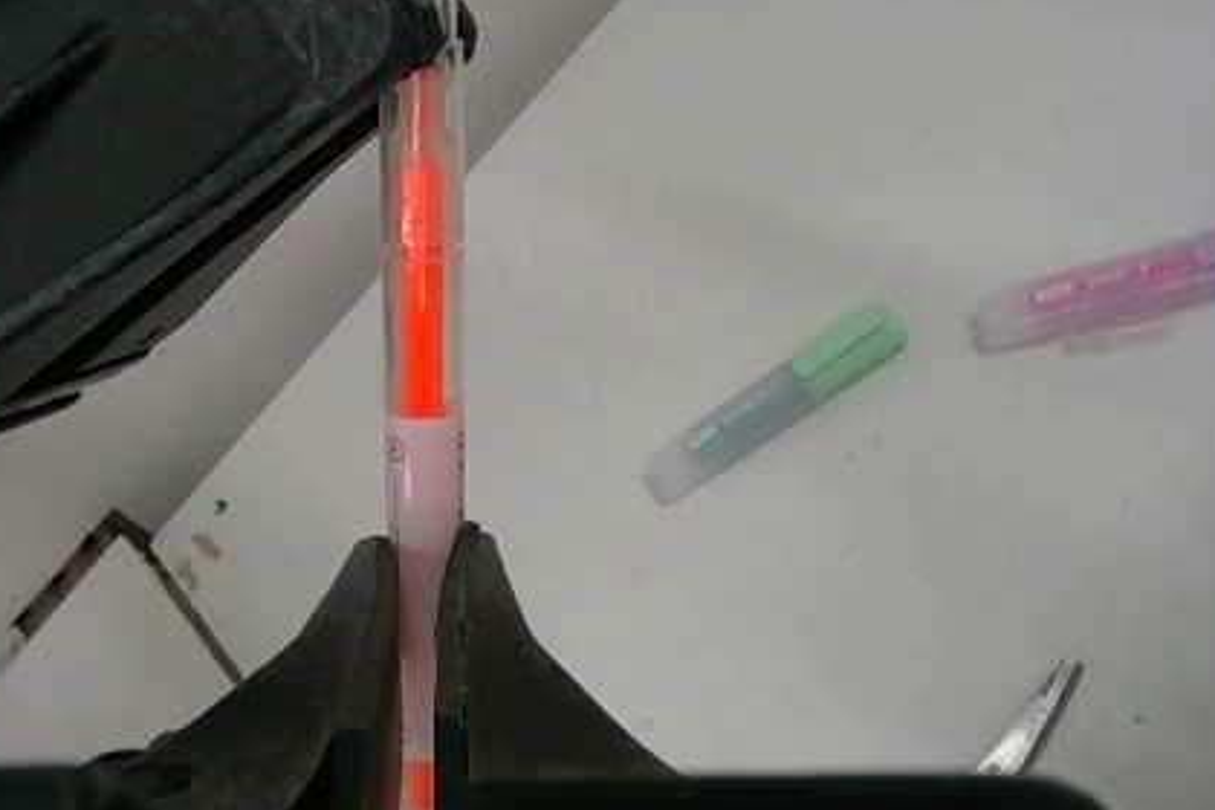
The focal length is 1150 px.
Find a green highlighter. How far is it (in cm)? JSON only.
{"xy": [869, 334], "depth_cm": 45.0}
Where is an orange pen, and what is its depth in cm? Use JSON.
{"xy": [420, 117], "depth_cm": 12.9}
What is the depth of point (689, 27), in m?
0.645
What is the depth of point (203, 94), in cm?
12.7
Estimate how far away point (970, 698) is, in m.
0.373
